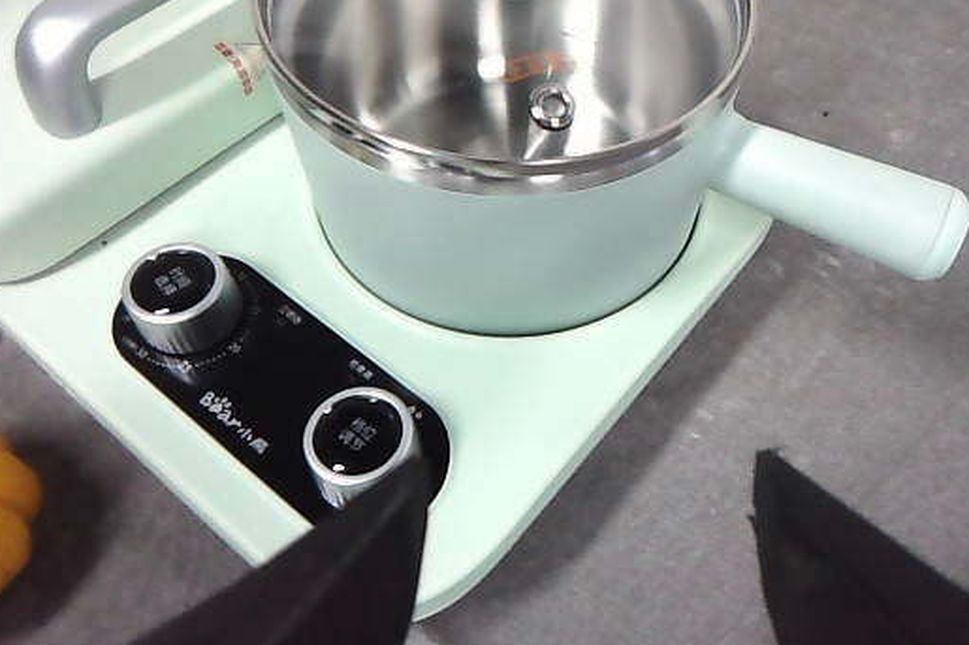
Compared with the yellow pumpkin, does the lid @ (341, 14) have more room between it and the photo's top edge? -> no
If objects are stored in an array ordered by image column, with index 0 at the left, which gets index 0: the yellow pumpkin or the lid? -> the yellow pumpkin
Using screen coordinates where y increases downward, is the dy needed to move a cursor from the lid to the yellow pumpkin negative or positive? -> positive
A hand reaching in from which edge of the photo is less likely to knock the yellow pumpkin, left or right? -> right
